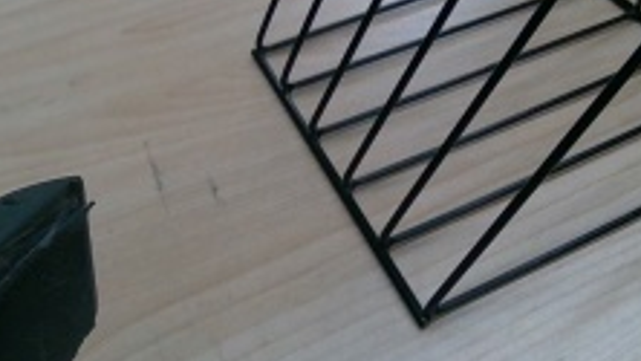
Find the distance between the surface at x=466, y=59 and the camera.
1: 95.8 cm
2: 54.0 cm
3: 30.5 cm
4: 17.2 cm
3: 30.5 cm
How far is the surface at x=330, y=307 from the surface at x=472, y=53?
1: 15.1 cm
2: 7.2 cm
1: 15.1 cm
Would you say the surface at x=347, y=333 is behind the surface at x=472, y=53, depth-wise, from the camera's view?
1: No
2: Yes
1: No
